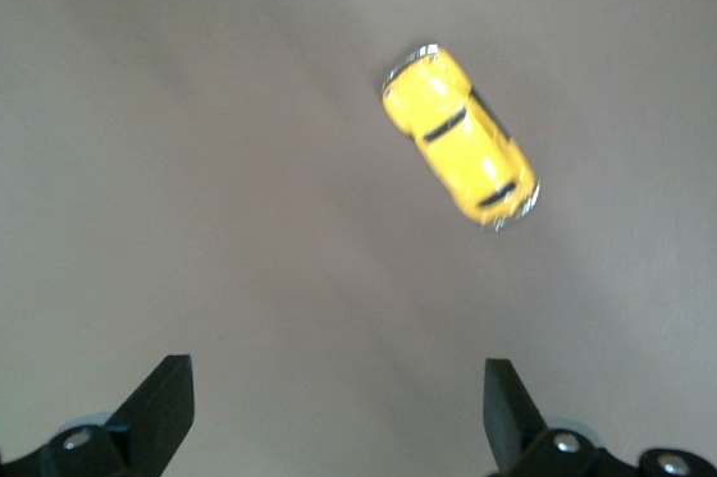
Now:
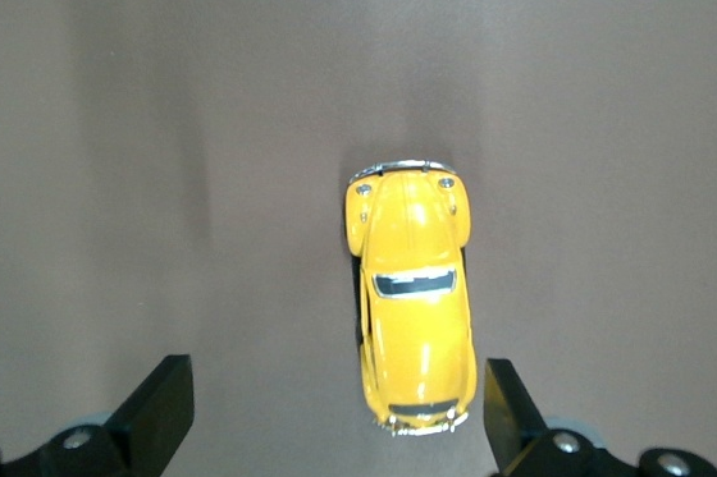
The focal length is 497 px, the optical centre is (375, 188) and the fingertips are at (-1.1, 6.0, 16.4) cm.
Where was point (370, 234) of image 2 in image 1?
[406, 114]
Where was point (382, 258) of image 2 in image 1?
[420, 124]
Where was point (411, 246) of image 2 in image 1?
[432, 106]
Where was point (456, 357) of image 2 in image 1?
[501, 154]
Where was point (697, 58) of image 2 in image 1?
out of view
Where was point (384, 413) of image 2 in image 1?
[481, 216]
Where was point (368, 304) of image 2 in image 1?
[428, 157]
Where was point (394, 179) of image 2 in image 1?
[403, 74]
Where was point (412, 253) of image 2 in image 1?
[435, 110]
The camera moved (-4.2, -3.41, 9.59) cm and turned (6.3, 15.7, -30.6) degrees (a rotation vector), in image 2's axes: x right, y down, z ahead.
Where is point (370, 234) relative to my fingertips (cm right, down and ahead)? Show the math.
Match in image 1: (406, 114)
Lens distortion: small
With the camera's turn undone = (406, 114) rotated by (-6.3, -15.7, 30.6) degrees = (294, 157)
Parallax in y = 157 - 234 = -77 px
Pixels from centre = 157 - 188 = -31 px
Depth = (focal length · move down - pixels from centre · move ahead) / parallax = (497 · (-3.41) - (-31) · 9.59) / (-77) = (-1694.77 - (-297.29)) / (-77) = -1397.48 / (-77) = 18.1 cm
Right of the camera = (x - centre x) · depth / focal length = (370 - 375) · 18.1 / 497 = -0.2 cm
Down from the camera = (y - centre y) · depth / focal length = (234 - 188) · 18.1 / 497 = 1.7 cm
Offset = (right, down, depth) - fingertips = (-0.2, 1.7, 18.1) - (-1.1, 6.0, 16.4) = (0.9, -4.3, 1.7) cm
Between the fingers? no
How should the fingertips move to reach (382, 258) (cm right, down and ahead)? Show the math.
Match in image 1: (420, 124)
Lens distortion: small
With the camera's turn undone = (420, 124) rotated by (-6.3, -15.7, 30.6) degrees = (301, 173)
Parallax in y = 173 - 258 = -85 px
Pixels from centre = 173 - 188 = -15 px
Depth = (focal length · move down - pixels from centre · move ahead) / parallax = (497 · (-3.41) - (-15) · 9.59) / (-85) = (-1694.77 - (-143.85)) / (-85) = -1550.92 / (-85) = 18.2 cm
Right of the camera = (x - centre x) · depth / focal length = (382 - 375) · 18.2 / 497 = 0.3 cm
Down from the camera = (y - centre y) · depth / focal length = (258 - 188) · 18.2 / 497 = 2.6 cm
Offset = (right, down, depth) - fingertips = (0.3, 2.6, 18.2) - (-1.1, 6.0, 16.4) = (1.4, -3.4, 1.8) cm
Between the fingers? no
